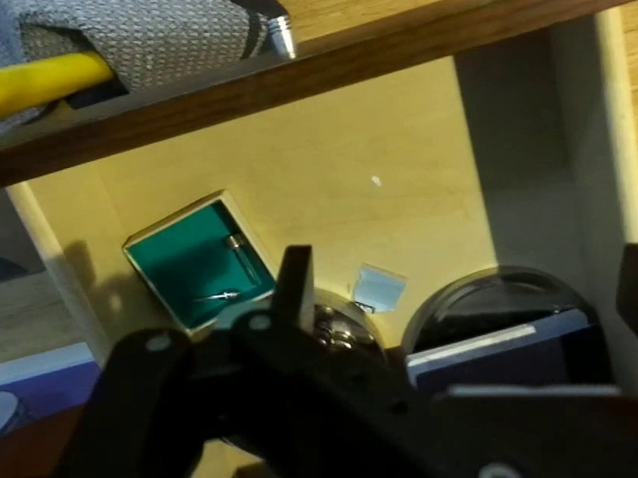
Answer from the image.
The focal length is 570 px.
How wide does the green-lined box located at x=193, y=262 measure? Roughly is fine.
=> 7 cm.
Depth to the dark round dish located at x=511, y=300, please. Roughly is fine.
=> 38 cm.
